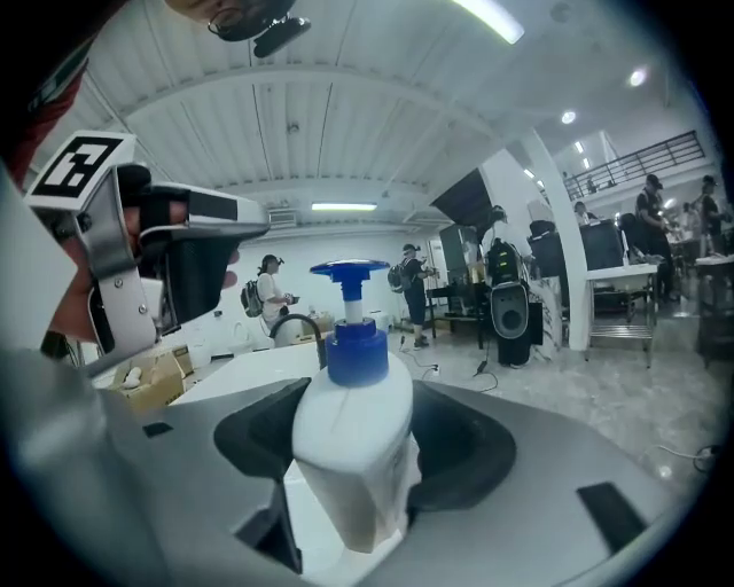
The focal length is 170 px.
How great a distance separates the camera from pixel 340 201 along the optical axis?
3101 mm

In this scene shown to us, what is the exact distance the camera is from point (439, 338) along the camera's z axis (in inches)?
109.61

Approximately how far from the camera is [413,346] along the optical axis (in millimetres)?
2636

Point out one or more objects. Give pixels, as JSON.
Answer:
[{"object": "bottle", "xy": [351, 437]}]

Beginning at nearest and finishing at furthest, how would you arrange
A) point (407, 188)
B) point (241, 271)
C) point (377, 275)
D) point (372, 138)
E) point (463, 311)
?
1. point (372, 138)
2. point (463, 311)
3. point (407, 188)
4. point (241, 271)
5. point (377, 275)

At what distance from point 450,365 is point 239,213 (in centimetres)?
211.8

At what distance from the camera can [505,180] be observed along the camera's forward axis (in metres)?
2.119

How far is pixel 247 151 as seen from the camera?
1.522m

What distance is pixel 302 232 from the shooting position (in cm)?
343.3

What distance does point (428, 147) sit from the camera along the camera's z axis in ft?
6.481

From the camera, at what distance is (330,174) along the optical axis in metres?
2.386

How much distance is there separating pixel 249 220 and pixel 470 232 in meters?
3.700

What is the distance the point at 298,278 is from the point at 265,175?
2.158 m

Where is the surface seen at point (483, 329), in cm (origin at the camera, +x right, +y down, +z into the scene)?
(196.2, 56.6, 247.6)

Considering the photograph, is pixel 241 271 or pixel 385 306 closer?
pixel 241 271

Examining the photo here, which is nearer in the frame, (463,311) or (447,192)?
(463,311)

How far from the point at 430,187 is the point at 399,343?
2957 millimetres

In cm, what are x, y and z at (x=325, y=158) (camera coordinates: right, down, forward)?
(-53.2, -189.9, 201.6)
